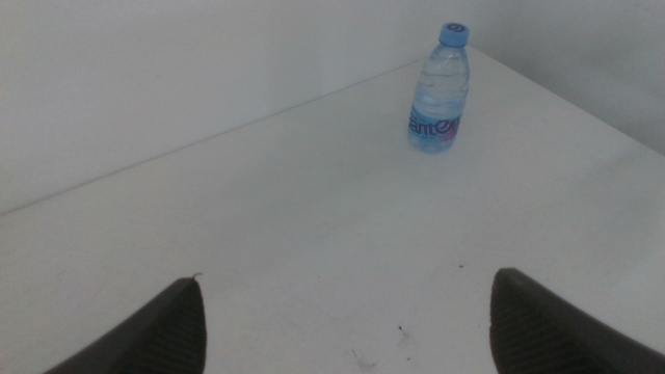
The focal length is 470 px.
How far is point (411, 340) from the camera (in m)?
0.441
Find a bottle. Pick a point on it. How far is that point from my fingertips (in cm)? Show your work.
Where the fingertips would meet: pixel (348, 309), depth: about 11.9 cm
Bottle: pixel (439, 92), depth: about 55.5 cm
Ahead = object depth - fingertip depth = 55.5 - 11.9 = 43.6 cm
Right of the fingertips: about 12.1 cm
Down from the fingertips: about -14.2 cm
Total distance = sqrt(ahead^2 + right^2 + down^2) = sqrt(43.6^2 + 12.1^2 + (-14.2)^2) = 47.4 cm
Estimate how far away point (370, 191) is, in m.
0.581
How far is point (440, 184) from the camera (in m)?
0.588
